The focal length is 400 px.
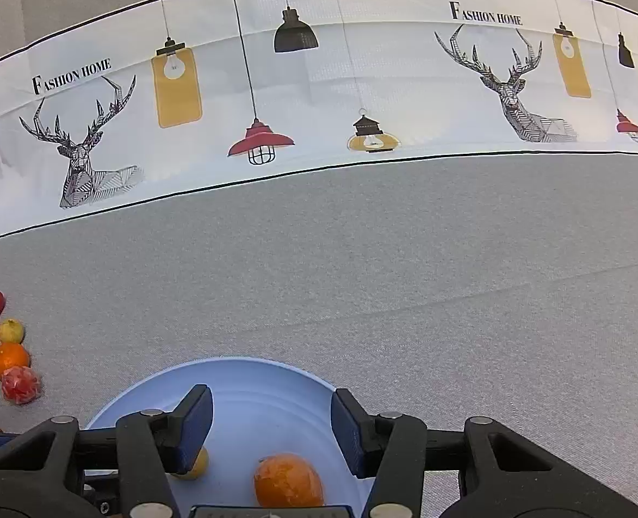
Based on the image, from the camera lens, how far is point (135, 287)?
1.116 ft

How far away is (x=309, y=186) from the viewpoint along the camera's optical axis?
43.3 centimetres

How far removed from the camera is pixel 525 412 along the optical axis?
0.761 feet

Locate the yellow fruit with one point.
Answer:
(202, 463)

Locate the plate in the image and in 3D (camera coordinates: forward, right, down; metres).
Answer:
(265, 388), at (0.243, -0.032, 0.080)

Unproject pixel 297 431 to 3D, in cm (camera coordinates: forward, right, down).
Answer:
(22.8, -1.1, 10.2)

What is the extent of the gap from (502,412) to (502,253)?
0.156 metres

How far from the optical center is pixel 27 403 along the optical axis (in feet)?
0.819

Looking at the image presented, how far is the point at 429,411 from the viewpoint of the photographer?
0.241 meters

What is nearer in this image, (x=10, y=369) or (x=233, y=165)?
(x=10, y=369)

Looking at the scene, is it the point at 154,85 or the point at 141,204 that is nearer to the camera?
the point at 141,204

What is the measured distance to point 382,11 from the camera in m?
0.489

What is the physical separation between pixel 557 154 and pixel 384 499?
21.60 inches

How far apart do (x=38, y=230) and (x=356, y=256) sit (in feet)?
1.267

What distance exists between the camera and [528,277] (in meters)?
0.320

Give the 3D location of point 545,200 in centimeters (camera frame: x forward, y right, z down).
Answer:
(39.9, 25.0, -6.9)

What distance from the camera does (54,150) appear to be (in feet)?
1.609

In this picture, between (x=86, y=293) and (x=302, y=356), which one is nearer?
(x=302, y=356)

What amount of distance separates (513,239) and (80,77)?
1.904ft
